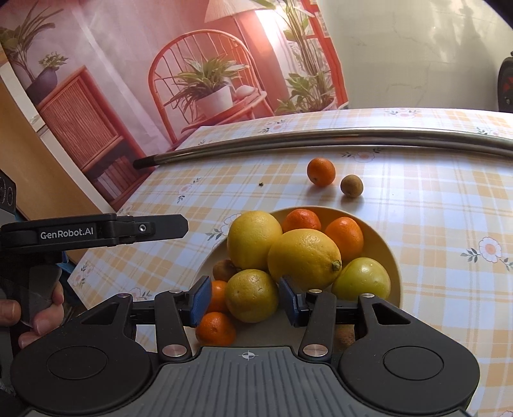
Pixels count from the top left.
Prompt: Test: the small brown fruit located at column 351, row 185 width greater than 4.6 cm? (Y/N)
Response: N

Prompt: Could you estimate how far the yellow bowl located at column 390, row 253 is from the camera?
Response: 17.1 cm

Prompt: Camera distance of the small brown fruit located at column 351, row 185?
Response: 25.5 cm

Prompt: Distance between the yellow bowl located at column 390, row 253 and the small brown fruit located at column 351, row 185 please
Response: 10.9 cm

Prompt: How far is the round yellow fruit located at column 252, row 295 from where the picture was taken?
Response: 18.2 cm

